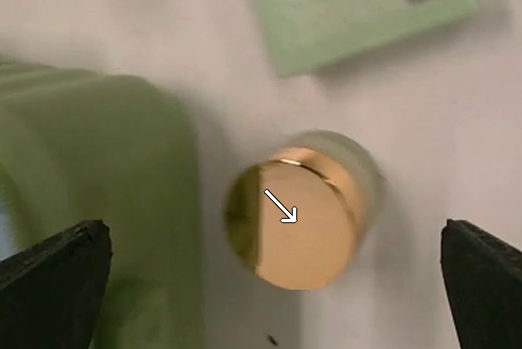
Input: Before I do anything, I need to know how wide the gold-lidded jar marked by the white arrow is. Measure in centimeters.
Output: 5.3
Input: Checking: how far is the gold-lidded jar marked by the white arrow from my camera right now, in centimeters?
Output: 21.6
